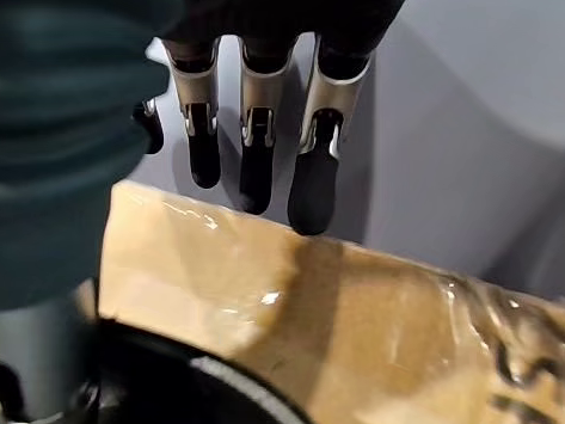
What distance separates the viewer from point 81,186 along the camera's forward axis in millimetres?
58

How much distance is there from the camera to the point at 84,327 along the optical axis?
0.08 m

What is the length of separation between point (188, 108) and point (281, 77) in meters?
0.04

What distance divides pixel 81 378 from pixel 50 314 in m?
0.03

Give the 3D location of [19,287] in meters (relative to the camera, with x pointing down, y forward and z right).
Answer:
(0.015, 0.068, -0.051)

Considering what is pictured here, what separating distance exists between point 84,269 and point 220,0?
2.31 inches

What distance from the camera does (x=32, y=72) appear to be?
0.04 metres

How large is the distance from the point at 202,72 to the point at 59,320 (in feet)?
0.30

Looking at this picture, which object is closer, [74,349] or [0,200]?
[0,200]

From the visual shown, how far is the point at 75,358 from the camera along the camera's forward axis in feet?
0.28

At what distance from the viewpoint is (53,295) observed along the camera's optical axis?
7.3 cm

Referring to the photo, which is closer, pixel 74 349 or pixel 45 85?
pixel 45 85

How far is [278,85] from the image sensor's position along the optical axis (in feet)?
0.44

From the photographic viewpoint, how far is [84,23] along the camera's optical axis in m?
0.05

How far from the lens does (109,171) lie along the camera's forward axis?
0.06 metres

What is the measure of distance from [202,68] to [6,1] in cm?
9.2

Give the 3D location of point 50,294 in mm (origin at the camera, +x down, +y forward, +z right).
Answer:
(17, 72, -47)

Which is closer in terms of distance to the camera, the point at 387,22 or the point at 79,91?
the point at 79,91

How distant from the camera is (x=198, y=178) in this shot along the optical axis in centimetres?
15.6

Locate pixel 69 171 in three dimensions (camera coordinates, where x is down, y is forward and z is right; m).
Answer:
(-0.006, 0.055, -0.033)

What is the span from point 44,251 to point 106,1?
1.79 inches
